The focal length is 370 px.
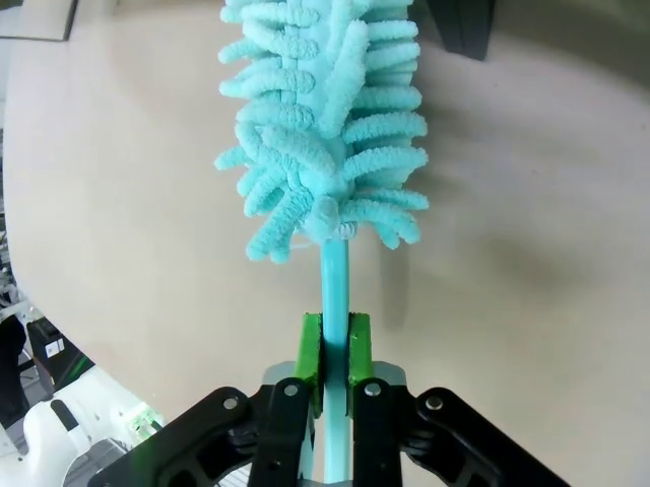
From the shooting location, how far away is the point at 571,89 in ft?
0.480

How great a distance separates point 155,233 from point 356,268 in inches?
6.93

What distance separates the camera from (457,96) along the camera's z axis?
17.3 cm

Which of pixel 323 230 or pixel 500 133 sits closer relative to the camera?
pixel 323 230

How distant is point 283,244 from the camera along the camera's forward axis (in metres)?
0.118

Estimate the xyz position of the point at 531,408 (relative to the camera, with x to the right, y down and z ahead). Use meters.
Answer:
(0.135, 0.103, 0.197)

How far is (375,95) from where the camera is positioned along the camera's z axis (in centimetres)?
10.4

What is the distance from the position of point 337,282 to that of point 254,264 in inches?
5.44

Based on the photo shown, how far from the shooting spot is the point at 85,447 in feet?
1.458

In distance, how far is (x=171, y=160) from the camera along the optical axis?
260mm

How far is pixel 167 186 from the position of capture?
26.8cm

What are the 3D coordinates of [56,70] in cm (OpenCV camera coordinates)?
(-31.0, -20.9, 30.6)

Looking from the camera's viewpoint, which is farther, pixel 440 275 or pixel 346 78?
pixel 440 275

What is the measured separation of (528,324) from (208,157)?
0.235m

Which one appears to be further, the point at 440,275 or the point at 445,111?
the point at 440,275

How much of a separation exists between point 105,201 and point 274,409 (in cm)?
30.5

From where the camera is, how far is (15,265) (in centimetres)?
46.6

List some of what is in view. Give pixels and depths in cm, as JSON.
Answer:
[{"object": "duster handle", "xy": [335, 279], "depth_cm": 12.4}]
